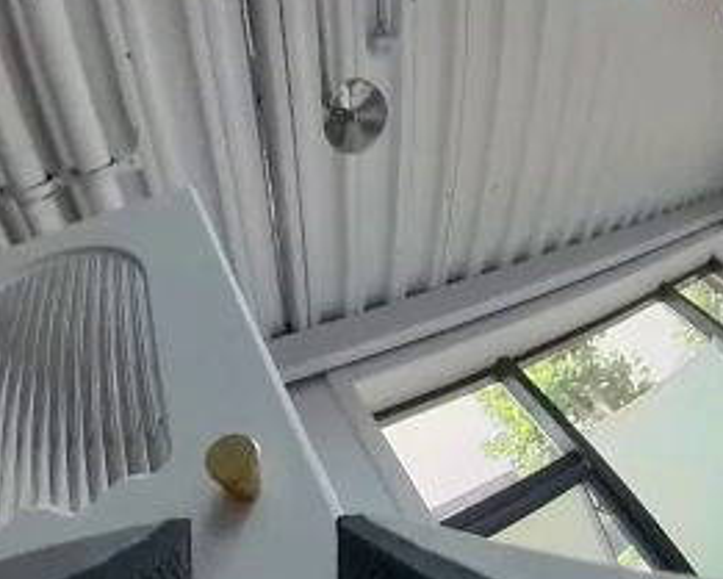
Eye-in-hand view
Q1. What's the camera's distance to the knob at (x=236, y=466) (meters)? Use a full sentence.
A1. The estimated depth of the knob at (x=236, y=466) from the camera is 0.14 m.

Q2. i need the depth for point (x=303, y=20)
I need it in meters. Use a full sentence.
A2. The range from the camera to point (x=303, y=20) is 1.24 m.

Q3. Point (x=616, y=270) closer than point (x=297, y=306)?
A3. nope

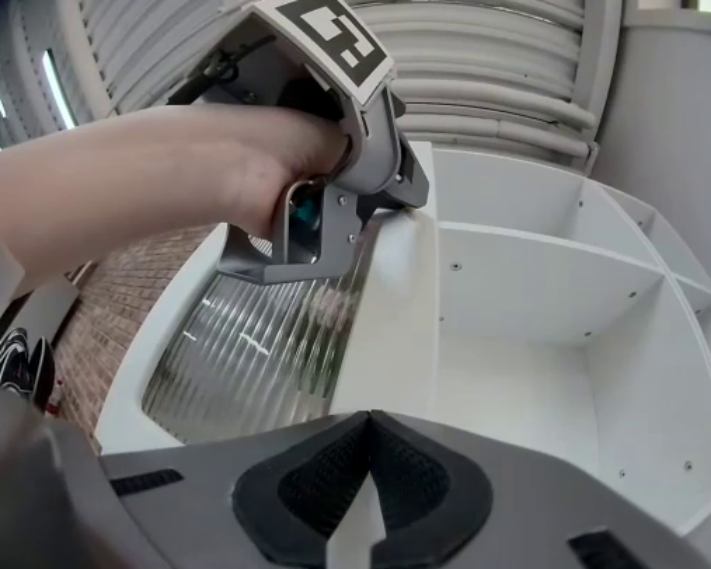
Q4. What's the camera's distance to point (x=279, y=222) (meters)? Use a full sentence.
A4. The estimated depth of point (x=279, y=222) from the camera is 0.10 m.

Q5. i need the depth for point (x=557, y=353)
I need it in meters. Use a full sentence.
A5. The range from the camera to point (x=557, y=353) is 0.31 m.

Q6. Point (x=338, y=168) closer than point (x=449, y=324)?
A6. yep

